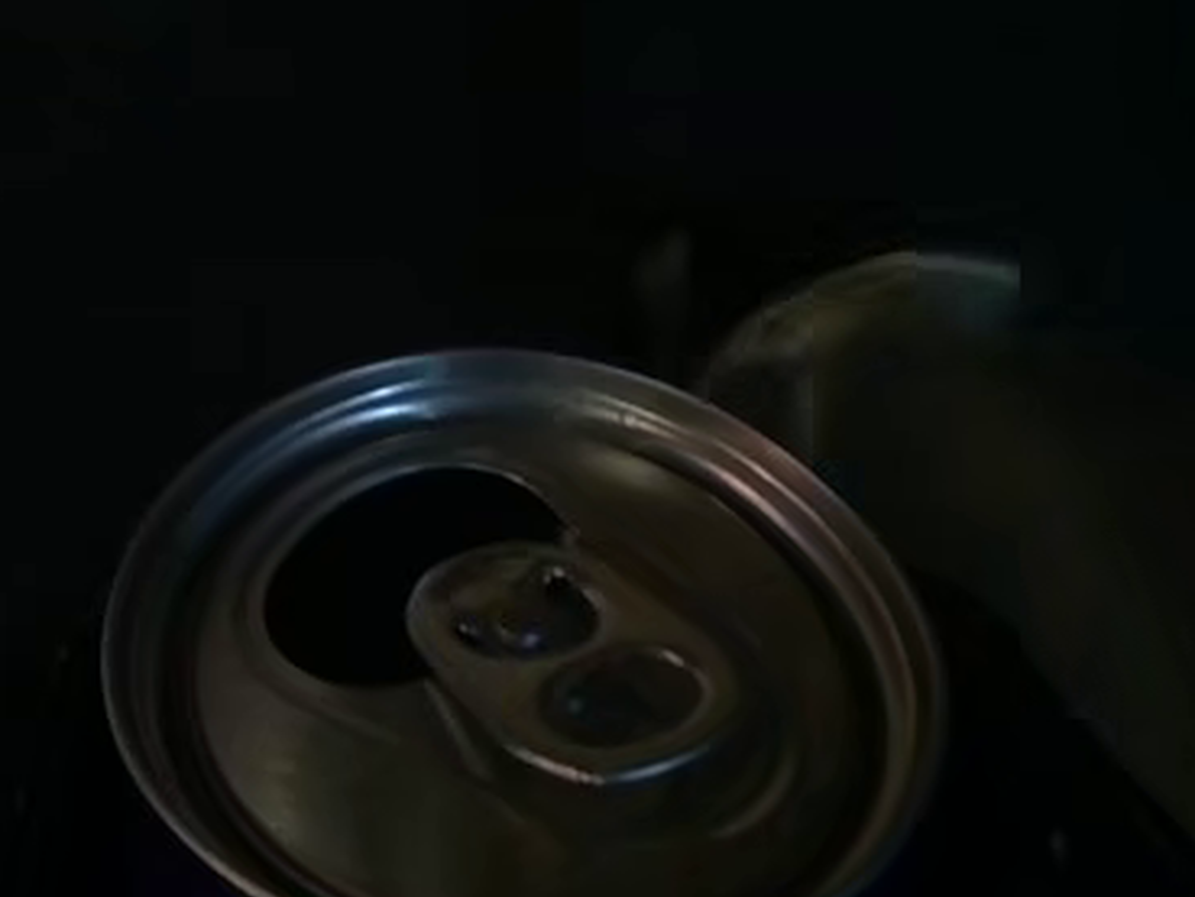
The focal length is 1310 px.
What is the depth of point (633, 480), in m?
0.089
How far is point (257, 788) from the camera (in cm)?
7.4
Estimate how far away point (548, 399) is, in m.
0.094
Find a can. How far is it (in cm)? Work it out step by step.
Pixel: (523, 701)
Edge pixels: (140, 793), (927, 793)
Apparent span = 927 - 140 = 787 px
Physical span ≈ 4.3 cm
Distance = focal length * physical span / apparent span = 1310 * 4.3 / 787 = 7.2 cm
